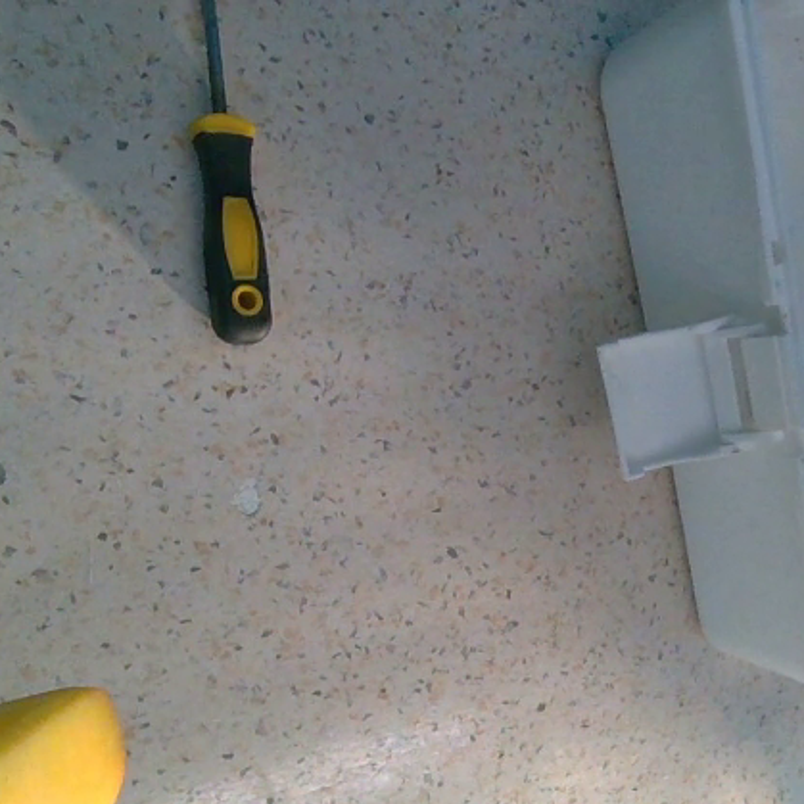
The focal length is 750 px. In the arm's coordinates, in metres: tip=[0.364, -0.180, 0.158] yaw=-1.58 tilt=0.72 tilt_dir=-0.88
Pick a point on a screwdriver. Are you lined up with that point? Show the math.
Screwdriver: at (236, 267)
Going straight down, the gripper lands at: (208, 563)
Error right in the image ≈ 0.004 m
Error up in the image ≈ 0.082 m
Image right, in the arm's axes = (cos(yaw), sin(yaw)) = (cos(-1.58), sin(-1.58)) = (-0.009, -1.000)
Image up, in the arm's axes = (-sin(yaw), cos(yaw)) = (1.000, -0.009)
Move = error right * image right + error up * image up = 0.004 * (-0.009, -1.000) + 0.082 * (1.000, -0.009) = (0.082, -0.005) m
Target = tip + move = (0.364, -0.180) + (0.082, -0.005) = (0.446, -0.185) m
Length of the move = sqrt(0.082^2 + (-0.005)^2) = 0.082 m
Lined up (within 0.02 m)? 0.082 >= 0.02, so no
